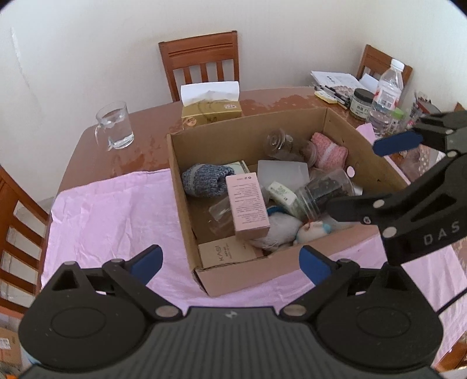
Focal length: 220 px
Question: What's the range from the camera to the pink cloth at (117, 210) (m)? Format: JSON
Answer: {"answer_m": 0.344}

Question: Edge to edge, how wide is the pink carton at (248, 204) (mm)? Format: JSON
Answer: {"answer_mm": 40}

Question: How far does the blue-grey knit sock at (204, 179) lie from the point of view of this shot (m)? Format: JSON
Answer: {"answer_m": 0.307}

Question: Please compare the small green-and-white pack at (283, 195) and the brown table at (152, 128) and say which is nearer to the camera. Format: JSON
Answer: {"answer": "small green-and-white pack"}

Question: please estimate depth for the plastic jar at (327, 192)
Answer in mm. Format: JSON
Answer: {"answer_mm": 272}

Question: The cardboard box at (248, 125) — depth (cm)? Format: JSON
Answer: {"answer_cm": 33.2}

